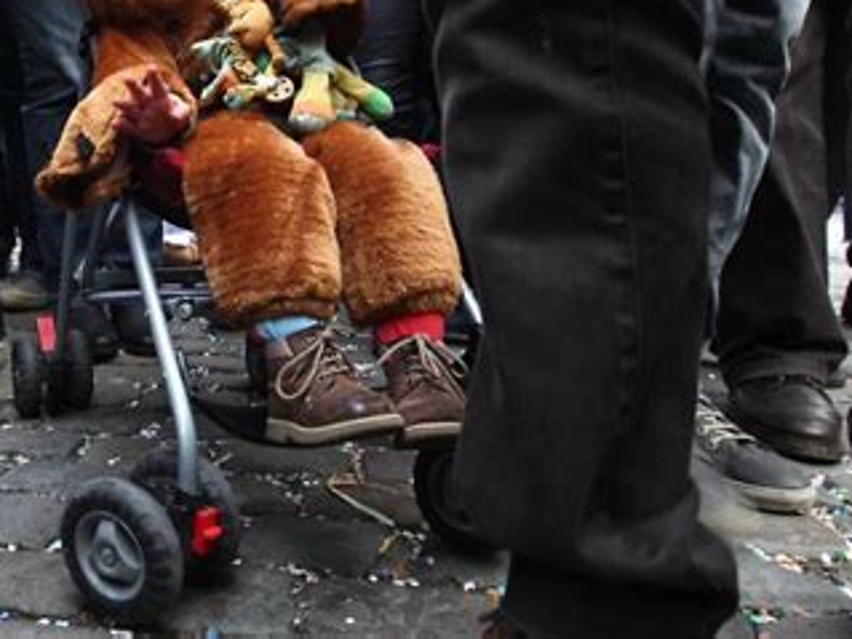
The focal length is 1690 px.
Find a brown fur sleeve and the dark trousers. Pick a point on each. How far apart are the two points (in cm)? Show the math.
Brown fur sleeve: at (97, 124), depth: about 186.7 cm
Dark trousers: at (791, 217), depth: about 217.9 cm
Offset across the image: about 87.3 cm
Depth offset = 217.9 - 186.7 = 31.2 cm
Distance = sqrt(offset across the image^2 + depth offset^2) = sqrt(87.3^2 + 31.2^2) = 92.7 cm
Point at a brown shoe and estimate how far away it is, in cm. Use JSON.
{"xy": [319, 394], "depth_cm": 173.6}
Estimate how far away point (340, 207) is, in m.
1.869
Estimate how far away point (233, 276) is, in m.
1.786
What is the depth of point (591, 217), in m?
1.230
